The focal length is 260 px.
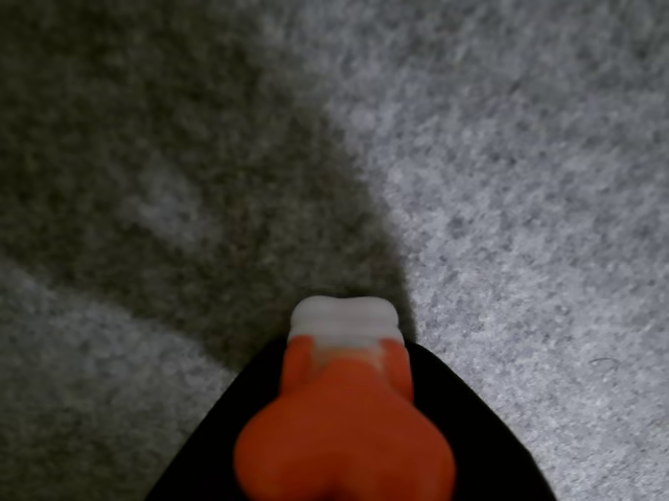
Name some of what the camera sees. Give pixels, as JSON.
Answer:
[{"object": "carpet", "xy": [523, 157]}, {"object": "shrimp sushi", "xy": [345, 439]}]

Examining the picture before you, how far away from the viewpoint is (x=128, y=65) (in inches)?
2.84

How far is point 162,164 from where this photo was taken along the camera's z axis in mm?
82

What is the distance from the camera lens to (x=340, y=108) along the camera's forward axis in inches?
3.08

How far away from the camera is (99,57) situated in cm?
7.1

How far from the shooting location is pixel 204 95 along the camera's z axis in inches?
2.98

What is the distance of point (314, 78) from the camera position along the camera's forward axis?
7.5cm
